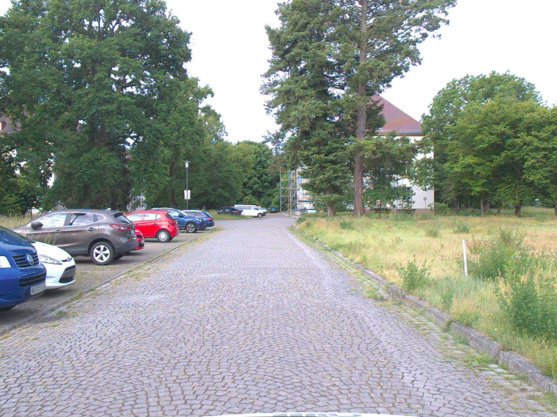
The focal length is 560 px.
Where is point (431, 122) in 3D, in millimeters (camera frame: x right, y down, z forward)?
(19912, -10748, 72918)

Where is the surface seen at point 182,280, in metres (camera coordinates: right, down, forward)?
(-2.13, 1.54, 12.58)

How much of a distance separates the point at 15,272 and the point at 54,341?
5.44 feet

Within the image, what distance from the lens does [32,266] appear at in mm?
8709

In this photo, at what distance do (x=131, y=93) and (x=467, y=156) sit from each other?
1414 inches

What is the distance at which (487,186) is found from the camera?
53214 mm

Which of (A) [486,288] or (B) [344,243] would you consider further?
(B) [344,243]

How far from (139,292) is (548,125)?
4732 cm

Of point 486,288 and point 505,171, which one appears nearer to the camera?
point 486,288

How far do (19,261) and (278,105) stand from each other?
41.2 m

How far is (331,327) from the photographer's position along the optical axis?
7.27 meters

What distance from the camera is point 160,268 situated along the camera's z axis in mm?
15760

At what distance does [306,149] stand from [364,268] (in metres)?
37.2

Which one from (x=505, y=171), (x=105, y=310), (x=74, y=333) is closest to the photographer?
(x=74, y=333)

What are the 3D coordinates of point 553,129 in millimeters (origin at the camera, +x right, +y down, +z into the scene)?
(23747, -6507, 48073)

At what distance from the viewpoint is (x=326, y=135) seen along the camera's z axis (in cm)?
4828

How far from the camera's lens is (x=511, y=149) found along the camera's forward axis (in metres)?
53.5

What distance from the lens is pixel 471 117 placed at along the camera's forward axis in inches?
2174

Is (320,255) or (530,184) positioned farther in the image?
(530,184)

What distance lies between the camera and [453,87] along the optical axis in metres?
74.0

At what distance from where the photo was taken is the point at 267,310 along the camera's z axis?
8550 millimetres

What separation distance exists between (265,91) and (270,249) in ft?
112

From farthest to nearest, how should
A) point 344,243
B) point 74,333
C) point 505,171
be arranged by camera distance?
point 505,171
point 344,243
point 74,333
